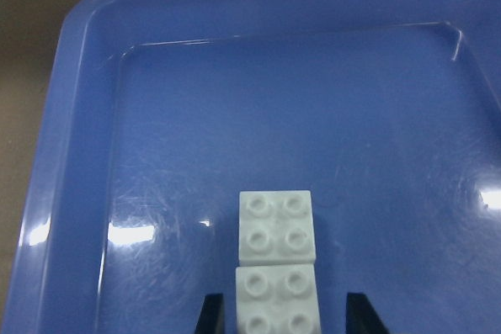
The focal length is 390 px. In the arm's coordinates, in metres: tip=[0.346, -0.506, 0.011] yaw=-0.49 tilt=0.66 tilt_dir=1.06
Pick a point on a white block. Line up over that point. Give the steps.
White block: pixel (275, 296)
Going straight down, the gripper lands at: (284, 315)
Gap right in the picture ≈ -0.004 m
Gap up in the picture ≈ 0.006 m
Picture right, in the arm's axes = (cos(yaw), sin(yaw)) = (cos(-0.49), sin(-0.49)) = (0.882, -0.471)
Picture up, in the arm's axes = (-sin(yaw), cos(yaw)) = (0.471, 0.882)
Move = gap right × picture right + gap up × picture up = -0.004 × (0.882, -0.471) + 0.006 × (0.471, 0.882) = (-0.001, 0.007) m
Target = tip + move = (0.346, -0.506) + (-0.001, 0.007) = (0.345, -0.499) m
Length of the move = √((-0.001)² + 0.007²) = 0.007 m
Lined up before the move (within 0.02 m)? 0.007 < 0.02, so yes
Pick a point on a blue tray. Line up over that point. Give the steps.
Blue tray: pixel (367, 91)
Going straight down, the gripper lands at: (284, 315)
Gap right in the picture ≈ 0.056 m
Gap up in the picture ≈ 0.127 m
Picture right, in the arm's axes = (cos(yaw), sin(yaw)) = (cos(-0.49), sin(-0.49)) = (0.882, -0.471)
Picture up, in the arm's axes = (-sin(yaw), cos(yaw)) = (0.471, 0.882)
Move = gap right × picture right + gap up × picture up = 0.056 × (0.882, -0.471) + 0.127 × (0.471, 0.882) = (0.109, 0.086) m
Target = tip + move = (0.346, -0.506) + (0.109, 0.086) = (0.455, -0.420) m
Length of the move = √(0.109² + 0.086²) = 0.139 m
Lined up before the move (within 0.02 m)? 0.139 ≥ 0.02, so no
